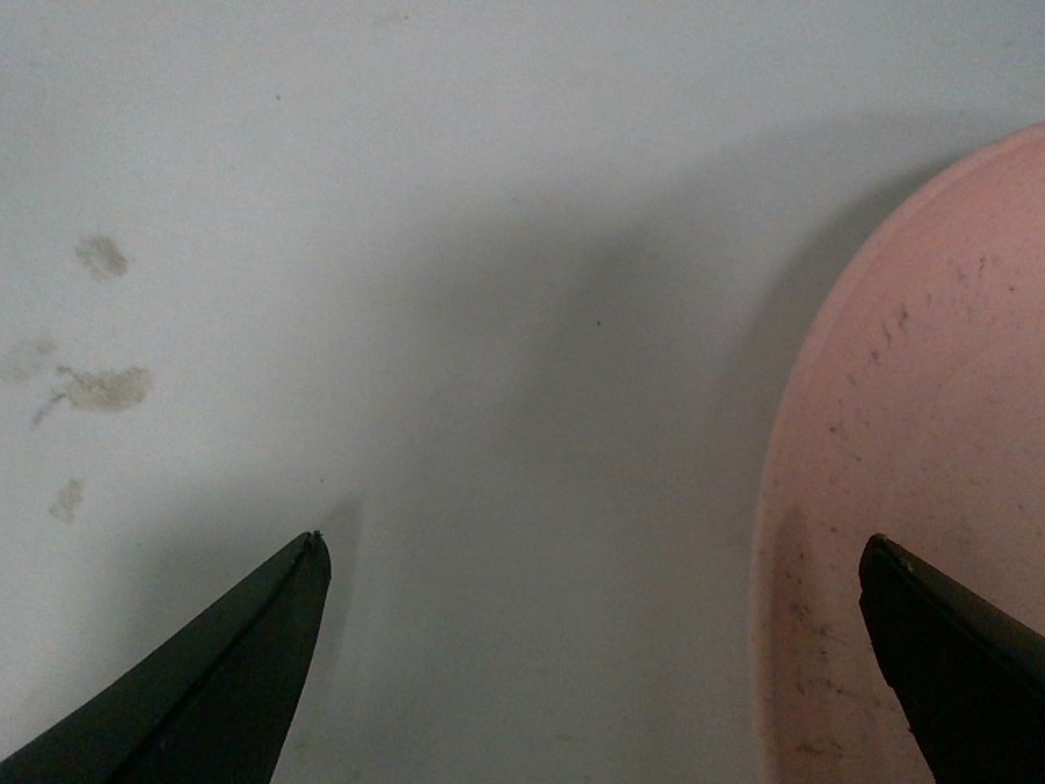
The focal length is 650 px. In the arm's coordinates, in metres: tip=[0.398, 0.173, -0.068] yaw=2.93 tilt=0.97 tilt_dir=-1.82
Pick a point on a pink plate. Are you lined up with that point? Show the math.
Pink plate: at (908, 433)
Spot straight below the gripper: (564, 562)
Error right in the picture ≈ 0.067 m
Error up in the picture ≈ 0.025 m
Picture right, in the arm's axes = (cos(yaw), sin(yaw)) = (cos(2.93), sin(2.93)) = (-0.978, 0.210)
Picture up, in the arm's axes = (-sin(yaw), cos(yaw)) = (-0.210, -0.978)
Move = error right * picture right + error up * picture up = 0.067 * (-0.978, 0.210) + 0.025 * (-0.210, -0.978) = (-0.071, -0.010) m
Goal = tip + move = (0.398, 0.173) + (-0.071, -0.010) = (0.327, 0.163) m
Distance to move = sqrt((-0.071)^2 + (-0.010)^2) = 0.072 m
Lined up (within 0.02 m)? 0.072 >= 0.02, so no
